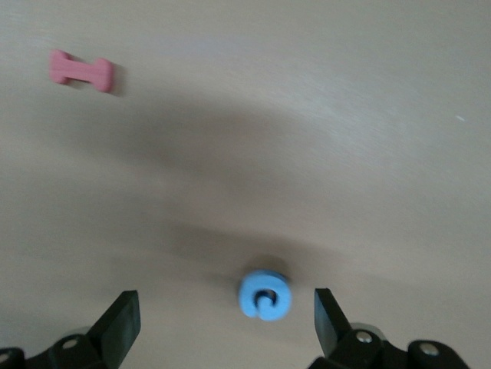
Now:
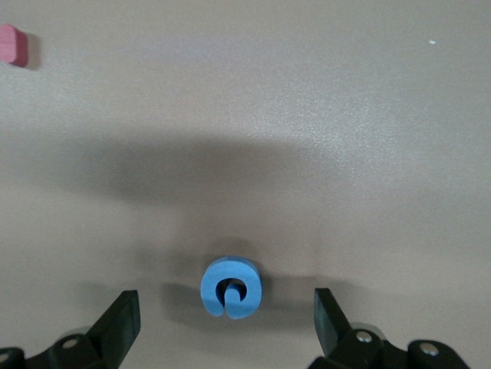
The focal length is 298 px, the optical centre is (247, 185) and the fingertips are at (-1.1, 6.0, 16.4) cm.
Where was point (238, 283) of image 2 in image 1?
[270, 293]
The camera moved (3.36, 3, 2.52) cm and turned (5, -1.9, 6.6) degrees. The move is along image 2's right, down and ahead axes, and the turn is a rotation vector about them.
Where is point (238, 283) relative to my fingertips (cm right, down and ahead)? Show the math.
In image 1: (270, 293)
Lens distortion: small
With the camera's turn undone = (270, 293) rotated by (-5, 1.9, -6.6) degrees = (295, 320)
Parallax in x = 295 - 238 = 57 px
Pixels from centre = 295 - 247 = 48 px
Depth = (focal length * move right - pixels from centre * move ahead) / parallax = (298 * 3.36 - 48 * 2.52) / 57 = (1001.28 - 120.96) / 57 = 880.32 / 57 = 15.4 cm
Right of the camera = (x - centre x) * depth / focal length = (238 - 247) * 15.4 / 298 = -0.5 cm
Down from the camera = (y - centre y) * depth / focal length = (283 - 185) * 15.4 / 298 = 5.1 cm
From the fingertips = (right, down, depth) - fingertips = (-0.5, 5.1, 15.4) - (-1.1, 6.0, 16.4) = (0.6, -0.9, -1.0) cm
Would the fingertips close on that exact spot? yes
